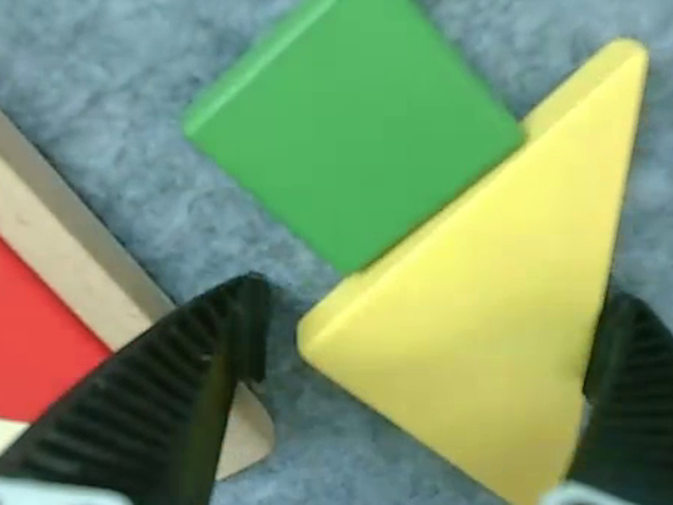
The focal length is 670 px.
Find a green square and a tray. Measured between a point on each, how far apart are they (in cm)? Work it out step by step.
Green square: pixel (355, 112), depth ≈ 9.1 cm
Tray: pixel (6, 201), depth ≈ 9.8 cm
Gap in the image plane ≈ 5.2 cm
Depth gap = 9.8 - 9.1 = 0.7 cm
Total distance = sqrt(gap in the image plane^2 + depth gap^2) = sqrt(5.2^2 + 0.7^2) = 5.2 cm
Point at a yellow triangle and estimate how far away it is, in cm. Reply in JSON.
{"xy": [496, 305], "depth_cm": 10.5}
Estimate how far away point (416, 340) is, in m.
0.108
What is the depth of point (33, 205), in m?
0.099
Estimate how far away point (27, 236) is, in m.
0.101
